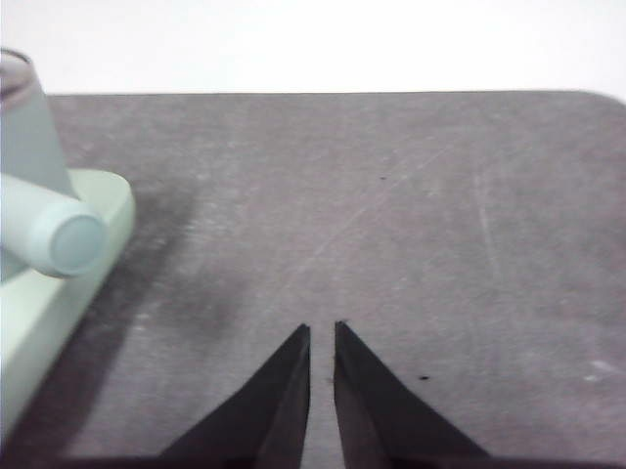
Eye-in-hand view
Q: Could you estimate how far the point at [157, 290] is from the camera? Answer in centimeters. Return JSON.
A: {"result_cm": 31.0}
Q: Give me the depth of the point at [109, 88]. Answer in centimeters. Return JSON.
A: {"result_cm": 68.2}
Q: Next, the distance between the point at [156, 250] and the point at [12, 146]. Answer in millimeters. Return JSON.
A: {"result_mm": 142}
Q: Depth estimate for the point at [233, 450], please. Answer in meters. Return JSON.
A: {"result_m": 0.068}
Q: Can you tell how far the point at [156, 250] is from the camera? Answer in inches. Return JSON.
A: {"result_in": 13.7}
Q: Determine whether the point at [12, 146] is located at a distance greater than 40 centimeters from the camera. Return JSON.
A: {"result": false}
